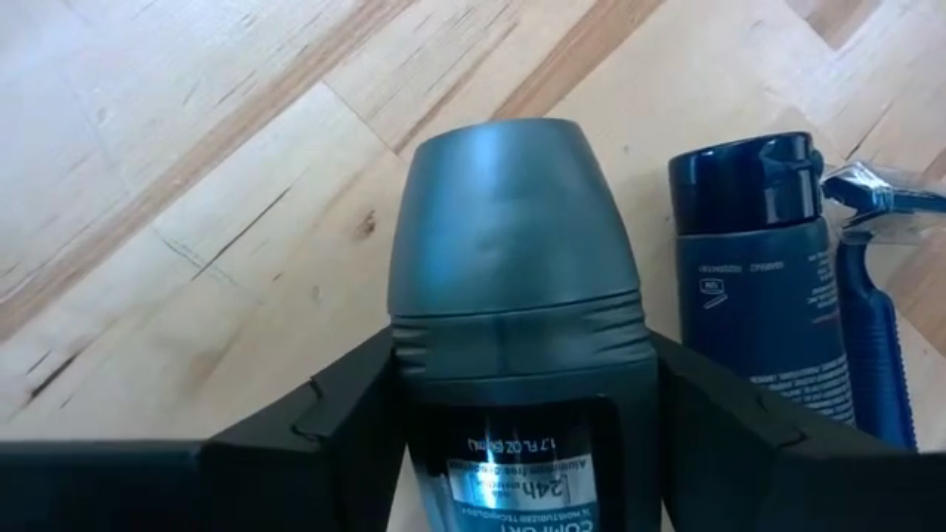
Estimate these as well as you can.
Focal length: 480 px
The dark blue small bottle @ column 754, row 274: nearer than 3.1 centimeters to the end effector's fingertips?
No
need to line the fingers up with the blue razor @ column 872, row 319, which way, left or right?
right
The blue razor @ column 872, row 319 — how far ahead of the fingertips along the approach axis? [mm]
6
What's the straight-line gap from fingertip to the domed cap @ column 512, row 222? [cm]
4.3
